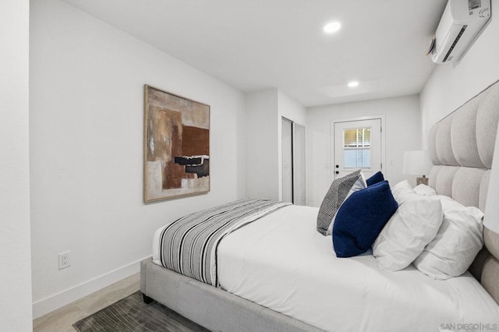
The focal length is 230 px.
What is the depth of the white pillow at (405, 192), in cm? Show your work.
Edges: (394, 198), (413, 187)
Real size: about 15.9 cm
Size in pixels = sqrt((413 - 394)^2 + (198 - 187)^2) = 22 px
Distance = focal length * real size / size in pixels = 230 * 15.9 / 22 = 166.2 cm
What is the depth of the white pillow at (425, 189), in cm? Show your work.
Edges: (413, 188), (436, 194)
Real size: about 22.8 cm
Size in pixels = sqrt((436 - 413)^2 + (194 - 188)^2) = 24 px
Distance = focal length * real size / size in pixels = 230 * 22.8 / 24 = 218.5 cm
